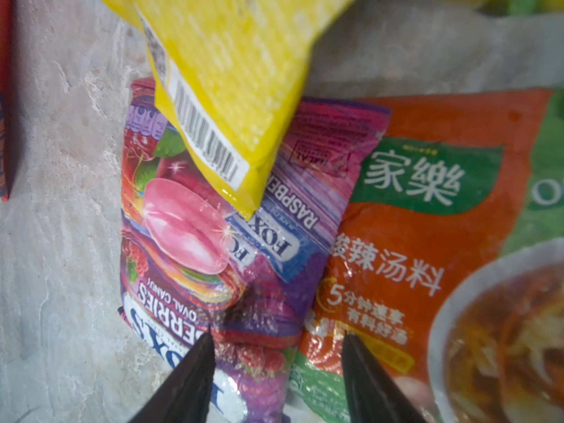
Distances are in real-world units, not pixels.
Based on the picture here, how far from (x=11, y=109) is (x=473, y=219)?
351mm

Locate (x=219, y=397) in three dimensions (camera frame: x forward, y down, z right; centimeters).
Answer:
(10.3, 7.6, -2.7)

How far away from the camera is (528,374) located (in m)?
0.070

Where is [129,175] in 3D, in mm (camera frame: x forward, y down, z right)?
(119, -17, -77)

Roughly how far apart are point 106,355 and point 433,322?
0.252 metres

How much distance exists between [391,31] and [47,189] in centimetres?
28.0

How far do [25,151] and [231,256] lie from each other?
256 mm

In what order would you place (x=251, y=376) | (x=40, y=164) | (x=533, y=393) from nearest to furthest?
(x=533, y=393) < (x=251, y=376) < (x=40, y=164)

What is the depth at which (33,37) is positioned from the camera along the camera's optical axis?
0.186 metres

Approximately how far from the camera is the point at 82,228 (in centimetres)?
19.3

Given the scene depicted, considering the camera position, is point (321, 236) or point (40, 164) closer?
point (321, 236)

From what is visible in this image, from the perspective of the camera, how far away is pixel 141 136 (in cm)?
11.5

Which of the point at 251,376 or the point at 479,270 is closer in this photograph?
the point at 479,270

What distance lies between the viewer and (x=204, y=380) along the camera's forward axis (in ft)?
0.264

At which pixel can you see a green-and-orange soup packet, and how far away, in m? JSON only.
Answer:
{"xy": [434, 238], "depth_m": 0.077}

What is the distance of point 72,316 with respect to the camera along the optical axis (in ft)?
0.721

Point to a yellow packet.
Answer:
(237, 73)

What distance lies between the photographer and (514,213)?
0.068m

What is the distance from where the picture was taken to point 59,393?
255 millimetres
